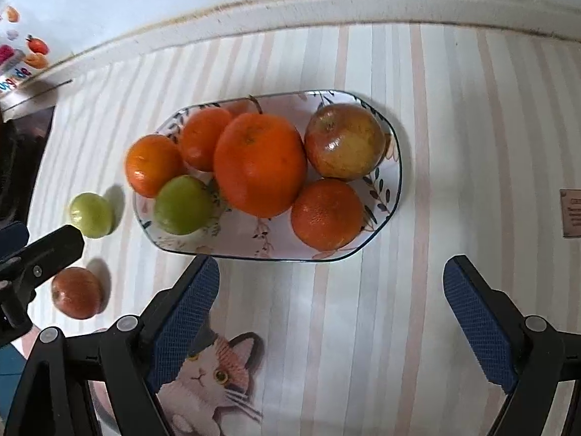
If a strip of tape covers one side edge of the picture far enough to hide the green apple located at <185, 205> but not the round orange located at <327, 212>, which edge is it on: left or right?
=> Left.
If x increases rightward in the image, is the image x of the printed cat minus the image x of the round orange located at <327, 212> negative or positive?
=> Negative.
